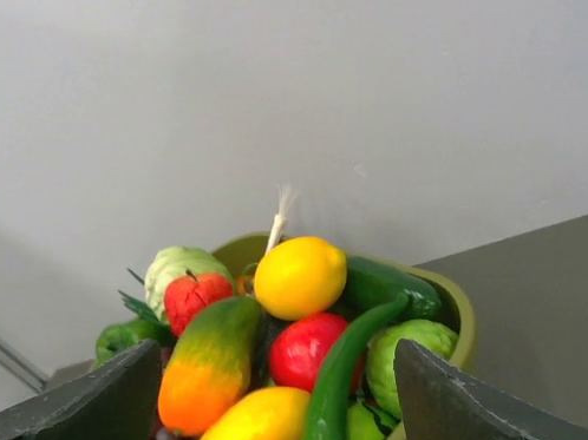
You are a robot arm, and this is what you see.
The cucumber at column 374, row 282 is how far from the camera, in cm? Roughly 37.4 centimetres from the viewpoint.
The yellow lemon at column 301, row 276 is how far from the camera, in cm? Roughly 36.2 centimetres from the viewpoint.
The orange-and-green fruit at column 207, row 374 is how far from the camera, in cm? Roughly 33.4 centimetres from the viewpoint.
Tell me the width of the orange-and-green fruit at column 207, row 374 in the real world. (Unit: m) I'd estimate 0.062 metres.
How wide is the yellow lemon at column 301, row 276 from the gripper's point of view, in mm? Around 75 millimetres across.
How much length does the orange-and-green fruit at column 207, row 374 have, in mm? Maybe 119 millimetres.
